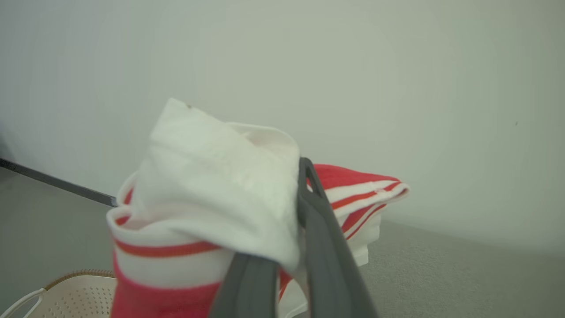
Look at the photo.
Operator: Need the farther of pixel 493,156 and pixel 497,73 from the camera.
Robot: Pixel 493,156.
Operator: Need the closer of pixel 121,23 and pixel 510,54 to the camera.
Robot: Pixel 510,54.
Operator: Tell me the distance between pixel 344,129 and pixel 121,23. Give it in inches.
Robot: 22 inches.
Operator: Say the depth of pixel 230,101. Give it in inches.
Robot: 20 inches.
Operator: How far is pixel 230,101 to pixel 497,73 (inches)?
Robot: 20 inches.
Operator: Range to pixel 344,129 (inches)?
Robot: 19 inches.
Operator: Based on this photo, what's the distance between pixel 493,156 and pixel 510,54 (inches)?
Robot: 8 inches.
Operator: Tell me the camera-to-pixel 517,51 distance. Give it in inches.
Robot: 14 inches.
